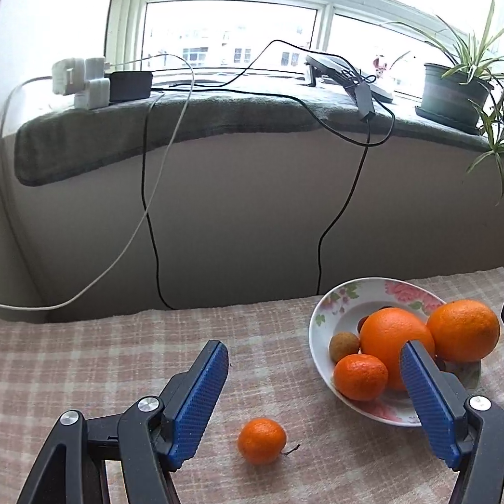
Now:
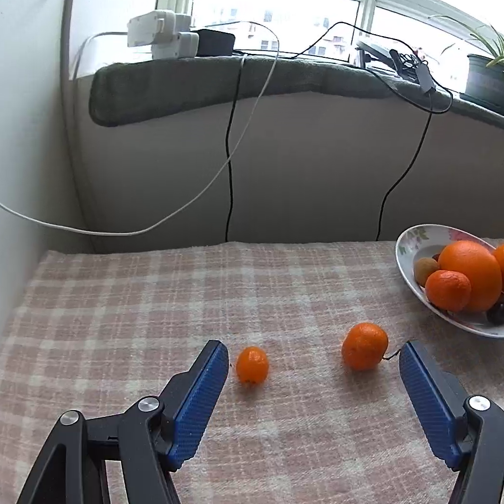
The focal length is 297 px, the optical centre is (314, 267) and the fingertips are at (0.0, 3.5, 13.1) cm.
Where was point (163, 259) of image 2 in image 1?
[84, 334]
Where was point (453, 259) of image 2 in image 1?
[374, 335]
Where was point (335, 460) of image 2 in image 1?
out of view
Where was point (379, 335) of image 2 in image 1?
[273, 432]
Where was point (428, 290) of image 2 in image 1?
[336, 379]
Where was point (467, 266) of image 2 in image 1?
[388, 344]
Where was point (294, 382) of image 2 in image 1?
[195, 470]
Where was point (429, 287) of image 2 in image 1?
[336, 377]
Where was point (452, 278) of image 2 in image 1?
[360, 370]
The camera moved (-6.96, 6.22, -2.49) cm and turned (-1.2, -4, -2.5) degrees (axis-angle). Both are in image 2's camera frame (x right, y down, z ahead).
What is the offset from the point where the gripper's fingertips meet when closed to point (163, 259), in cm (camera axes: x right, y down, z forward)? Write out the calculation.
In image 1: (84, 334)
Lens distortion: too large to triangulate
Depth by eye ≈ 28.1 cm
Right of the camera ≈ -15.8 cm
Down from the camera ≈ -0.7 cm
From the fingertips = (right, down, depth) - fingertips = (-15.8, -0.7, 28.1) - (0.0, 3.5, 13.1) = (-15.8, -4.2, 15.0) cm
Is that point where the fingertips would close? no
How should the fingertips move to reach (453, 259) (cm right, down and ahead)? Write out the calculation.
In image 1: (374, 335)
Lens distortion: large, but it mostly cancels out here
Without the rotation = (374, 335) rotated by (1.2, 4, 2.5) degrees = (393, 333)
Shift in y = 333 - 259 = 74 px
Pixels from centre = 333 - 267 = 66 px
Depth = (focal length × move down - pixels from centre × move ahead) / shift = (297 × 6.22 - 66 × (-2.49)) / 74 = (1847.34 - (-164.34)) / 74 = 2011.68 / 74 = 27.2 cm
Right of the camera ≈ 13.8 cm
Down from the camera ≈ -0.8 cm
From the fingertips = (right, down, depth) - fingertips = (13.8, -0.8, 27.2) - (0.0, 3.5, 13.1) = (13.8, -4.3, 14.1) cm
Is that point where the fingertips would close? no
